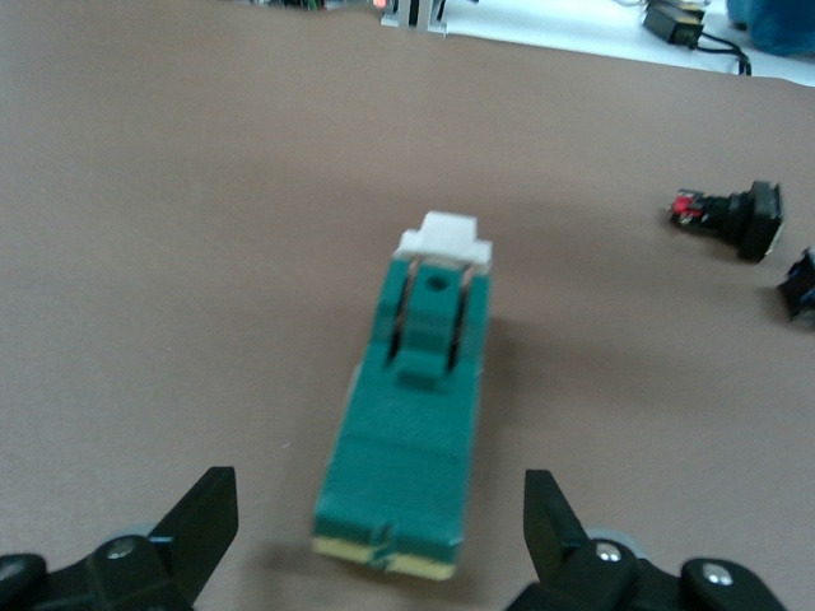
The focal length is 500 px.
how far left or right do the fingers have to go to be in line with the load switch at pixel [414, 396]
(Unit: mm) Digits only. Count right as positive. 11
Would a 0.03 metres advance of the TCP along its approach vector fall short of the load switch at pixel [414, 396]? no
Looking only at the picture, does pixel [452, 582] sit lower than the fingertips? yes
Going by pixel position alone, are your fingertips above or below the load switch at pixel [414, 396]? below
